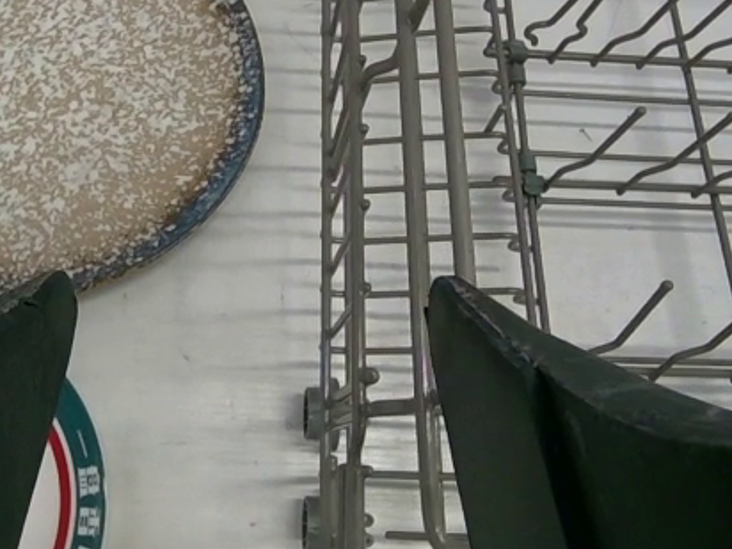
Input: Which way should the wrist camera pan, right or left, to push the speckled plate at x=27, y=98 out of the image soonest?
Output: right
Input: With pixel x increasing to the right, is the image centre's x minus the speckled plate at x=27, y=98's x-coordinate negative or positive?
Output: positive
